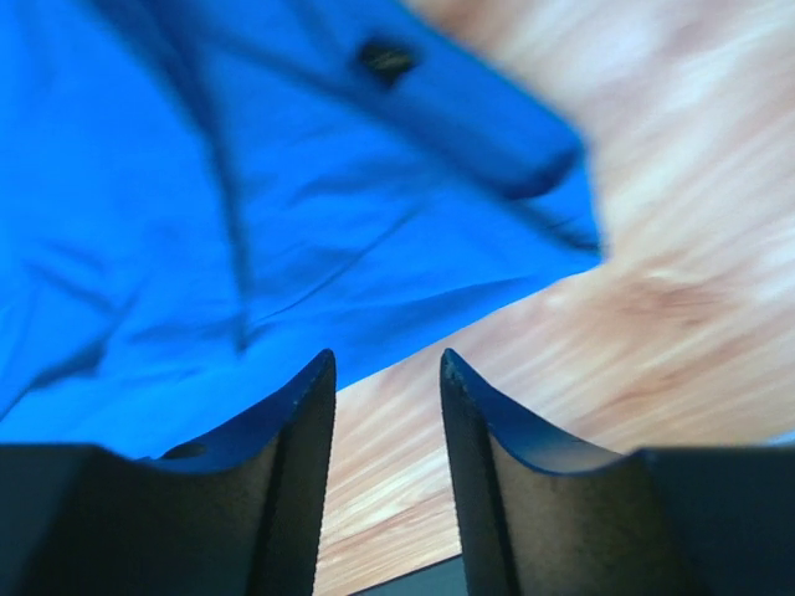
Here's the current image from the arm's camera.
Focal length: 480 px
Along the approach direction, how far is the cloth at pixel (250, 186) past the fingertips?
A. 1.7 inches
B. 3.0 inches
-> B
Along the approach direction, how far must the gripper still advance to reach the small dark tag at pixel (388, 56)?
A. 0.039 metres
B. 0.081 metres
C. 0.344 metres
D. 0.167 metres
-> B
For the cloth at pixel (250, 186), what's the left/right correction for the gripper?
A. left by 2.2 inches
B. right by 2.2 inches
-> A
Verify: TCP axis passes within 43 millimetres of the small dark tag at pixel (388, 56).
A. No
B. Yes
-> A
